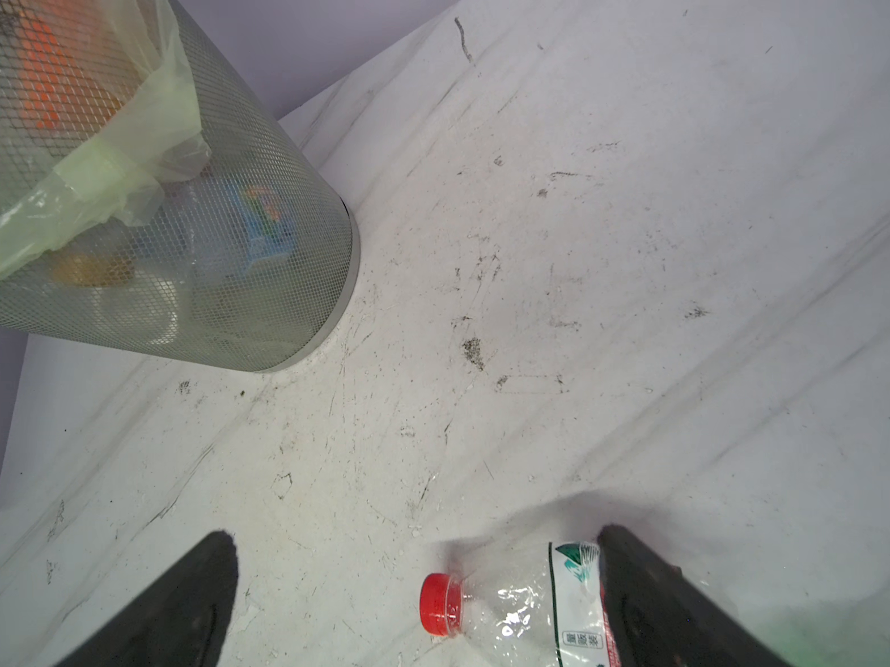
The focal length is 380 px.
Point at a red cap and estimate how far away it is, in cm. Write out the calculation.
Position in the image: (443, 598)
Edges: (419, 604), (461, 604)
Apparent size = 461 − 419 = 42 px
Actual size ≈ 2.7 cm
Depth = focal length × actual size ÷ apparent size = 380 × 2.7 ÷ 42 = 24.4 cm
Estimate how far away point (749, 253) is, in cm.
25.5
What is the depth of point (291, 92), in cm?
51.6
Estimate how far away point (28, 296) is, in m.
0.20
